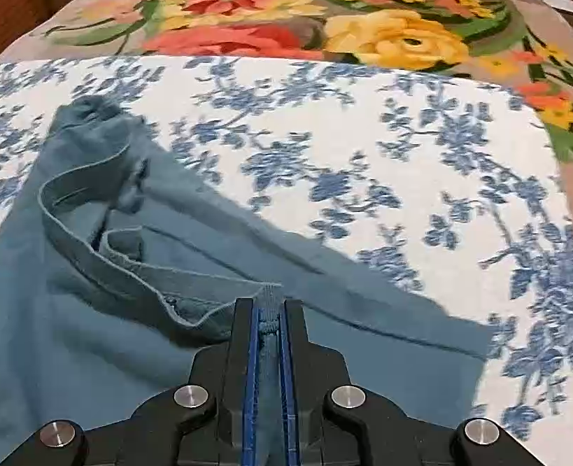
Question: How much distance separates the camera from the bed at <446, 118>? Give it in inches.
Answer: Estimated at 9.3 inches.

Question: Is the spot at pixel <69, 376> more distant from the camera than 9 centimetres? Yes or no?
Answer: yes

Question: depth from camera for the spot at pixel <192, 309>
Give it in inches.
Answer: Roughly 5.9 inches.

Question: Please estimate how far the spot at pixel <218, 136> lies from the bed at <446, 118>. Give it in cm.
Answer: Best guess: 13.1 centimetres.

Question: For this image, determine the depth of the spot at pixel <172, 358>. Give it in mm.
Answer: It's about 139 millimetres away.

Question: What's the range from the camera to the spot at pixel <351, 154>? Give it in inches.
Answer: 8.7 inches from the camera.

